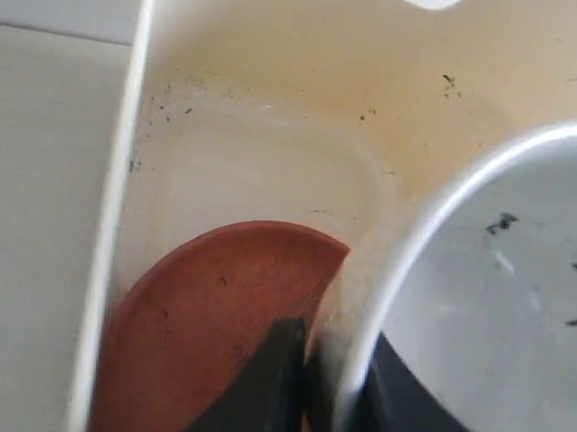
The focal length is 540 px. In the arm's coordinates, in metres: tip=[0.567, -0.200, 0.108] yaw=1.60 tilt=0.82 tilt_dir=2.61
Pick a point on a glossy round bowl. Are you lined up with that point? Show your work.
Glossy round bowl: pixel (547, 304)
Going straight down, the gripper lands at: (193, 369)
Error right in the picture: about 0.074 m
Error up in the picture: about 0.017 m
Picture right, in the arm's axes = (cos(yaw), sin(yaw)) = (cos(1.60), sin(1.60)) = (-0.029, 1.000)
Picture up, in the arm's axes = (-sin(yaw), cos(yaw)) = (-1.000, -0.029)
Move = error right * picture right + error up * picture up = 0.074 * (-0.029, 1.000) + 0.017 * (-1.000, -0.029) = (-0.019, 0.074) m
New position = tip + move = (0.567, -0.200) + (-0.019, 0.074) = (0.548, -0.126) m
Distance to move = sqrt((-0.019)^2 + 0.074^2) = 0.076 m
Lined up (within 0.02 m)? 0.076 >= 0.02, so no
